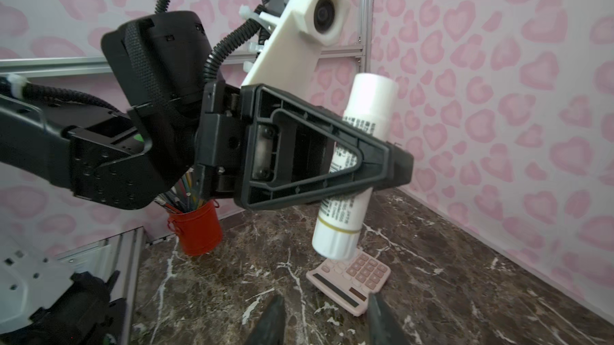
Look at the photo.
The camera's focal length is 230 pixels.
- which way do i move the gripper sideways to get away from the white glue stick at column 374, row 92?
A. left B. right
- A
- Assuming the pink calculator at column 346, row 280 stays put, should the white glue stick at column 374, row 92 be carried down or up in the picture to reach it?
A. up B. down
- B
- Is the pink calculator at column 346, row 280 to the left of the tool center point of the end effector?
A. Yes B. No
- B
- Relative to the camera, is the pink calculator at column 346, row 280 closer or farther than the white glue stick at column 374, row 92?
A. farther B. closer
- A
